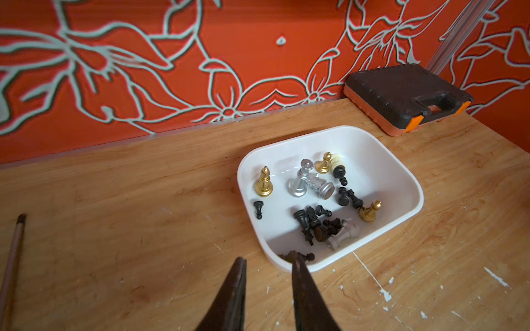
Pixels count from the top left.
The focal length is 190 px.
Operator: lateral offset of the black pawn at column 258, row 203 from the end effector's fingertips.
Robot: left by 1.4 centimeters
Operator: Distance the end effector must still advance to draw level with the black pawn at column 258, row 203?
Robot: 16.2 centimeters
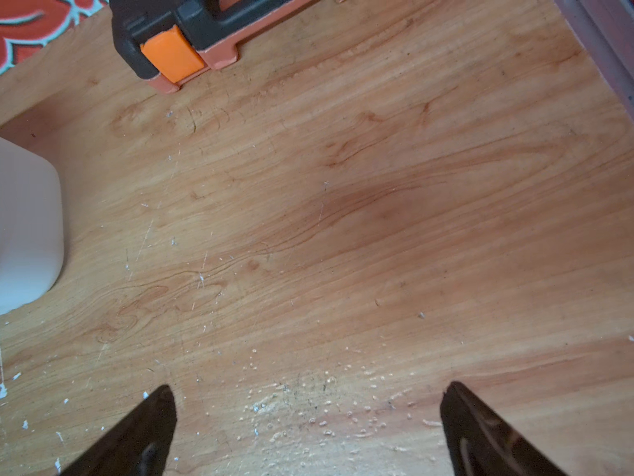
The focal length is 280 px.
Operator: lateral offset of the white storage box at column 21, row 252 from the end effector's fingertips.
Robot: left by 24.3 centimeters
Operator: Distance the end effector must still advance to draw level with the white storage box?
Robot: 13.8 centimeters
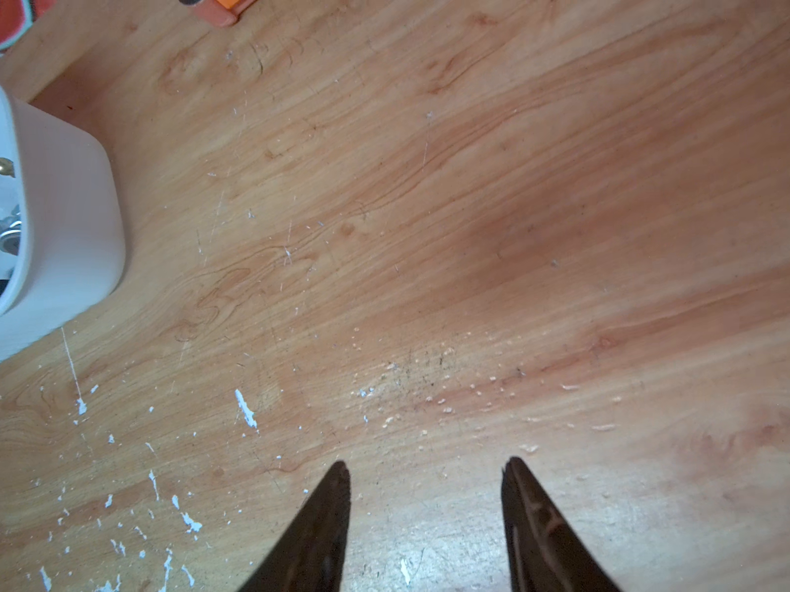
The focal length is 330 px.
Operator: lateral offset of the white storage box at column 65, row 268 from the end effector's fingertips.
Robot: left by 25.3 centimeters
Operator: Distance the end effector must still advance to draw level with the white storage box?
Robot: 14.7 centimeters
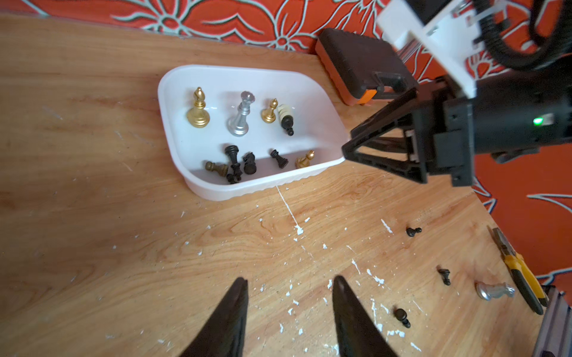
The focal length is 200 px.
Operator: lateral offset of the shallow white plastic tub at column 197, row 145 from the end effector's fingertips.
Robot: left by 12.5 centimeters
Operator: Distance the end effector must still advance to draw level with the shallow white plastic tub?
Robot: 19.7 centimeters
